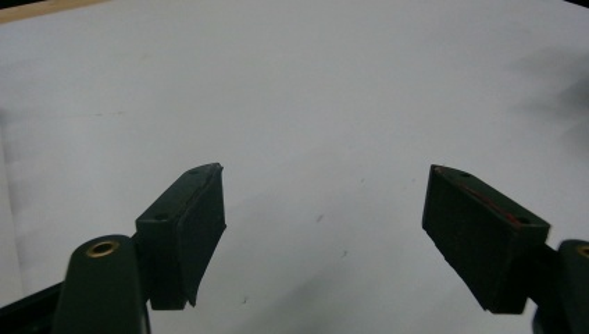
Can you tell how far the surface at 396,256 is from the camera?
Estimated at 0.146 m.
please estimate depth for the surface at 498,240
Roughly 0.071 m.
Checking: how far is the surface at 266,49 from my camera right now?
Roughly 0.258 m.
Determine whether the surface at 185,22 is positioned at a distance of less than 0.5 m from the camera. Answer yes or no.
yes
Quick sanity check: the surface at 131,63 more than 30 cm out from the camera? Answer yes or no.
no
